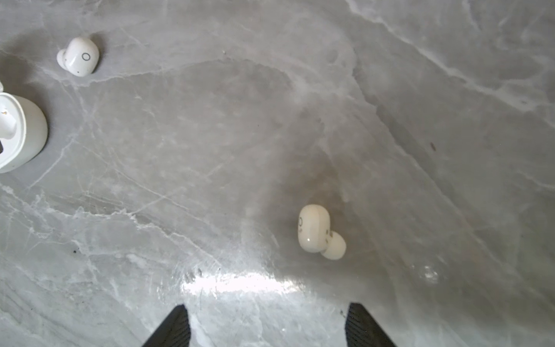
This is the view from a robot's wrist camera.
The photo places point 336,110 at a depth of 13.0 centimetres.
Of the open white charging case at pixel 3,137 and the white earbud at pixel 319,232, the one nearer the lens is the white earbud.
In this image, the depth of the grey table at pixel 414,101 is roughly 12.3 centimetres.
